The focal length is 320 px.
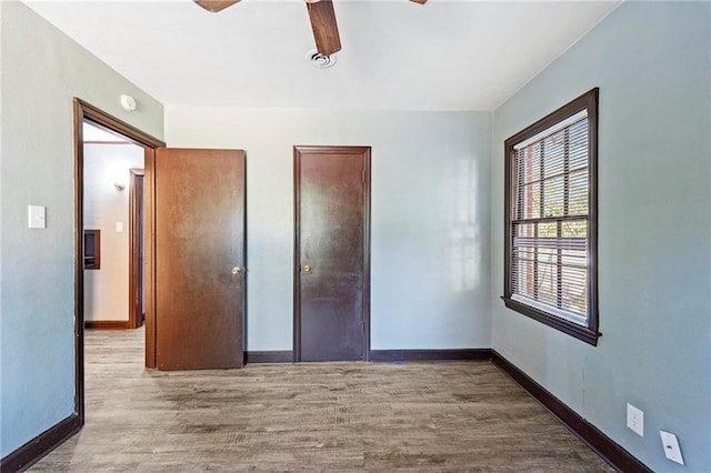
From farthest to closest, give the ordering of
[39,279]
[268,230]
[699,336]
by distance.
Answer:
[268,230]
[39,279]
[699,336]

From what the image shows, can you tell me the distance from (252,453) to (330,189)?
7.01 feet

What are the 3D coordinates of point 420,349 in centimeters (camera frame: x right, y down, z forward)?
(64, 111, 310)

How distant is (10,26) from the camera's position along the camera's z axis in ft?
5.28

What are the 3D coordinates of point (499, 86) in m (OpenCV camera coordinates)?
(1.18, -1.23, 2.57)

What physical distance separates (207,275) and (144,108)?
60.4 inches

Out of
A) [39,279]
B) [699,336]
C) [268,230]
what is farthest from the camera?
[268,230]

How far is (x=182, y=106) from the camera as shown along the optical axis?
2.98 m

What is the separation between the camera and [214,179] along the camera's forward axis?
113 inches

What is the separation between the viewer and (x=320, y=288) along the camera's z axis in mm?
3070

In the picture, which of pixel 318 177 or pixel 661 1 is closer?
pixel 661 1

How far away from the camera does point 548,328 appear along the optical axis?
224cm

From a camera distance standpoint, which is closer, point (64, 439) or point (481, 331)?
point (64, 439)

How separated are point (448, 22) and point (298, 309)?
99.9 inches

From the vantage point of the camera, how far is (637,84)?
1.58 metres

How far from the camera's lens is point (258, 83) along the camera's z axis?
2529 millimetres

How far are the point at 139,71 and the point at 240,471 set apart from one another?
9.02ft

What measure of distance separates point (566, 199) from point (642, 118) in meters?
0.66

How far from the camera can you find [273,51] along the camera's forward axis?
82.1 inches

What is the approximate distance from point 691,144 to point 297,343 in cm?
298

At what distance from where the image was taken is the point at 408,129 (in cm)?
309

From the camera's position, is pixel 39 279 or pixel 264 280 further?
pixel 264 280

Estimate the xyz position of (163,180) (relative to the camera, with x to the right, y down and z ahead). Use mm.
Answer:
(-1741, -510, 2863)
